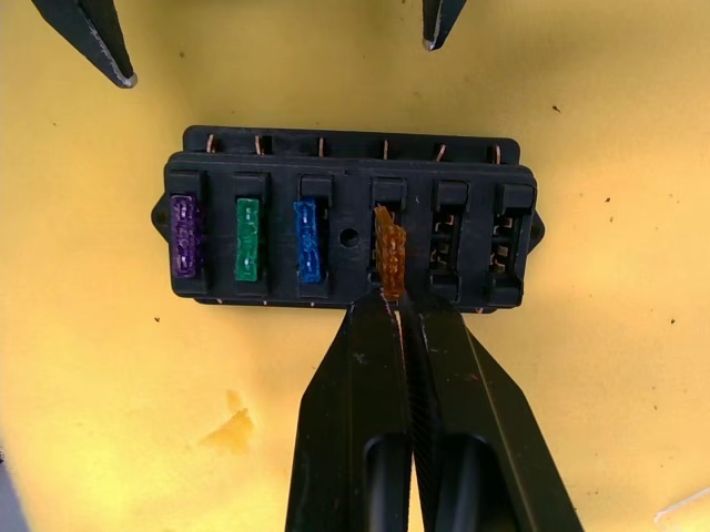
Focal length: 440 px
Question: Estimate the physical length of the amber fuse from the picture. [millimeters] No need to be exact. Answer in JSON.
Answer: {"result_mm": 22}

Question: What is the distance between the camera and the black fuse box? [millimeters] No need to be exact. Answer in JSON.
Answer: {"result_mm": 115}

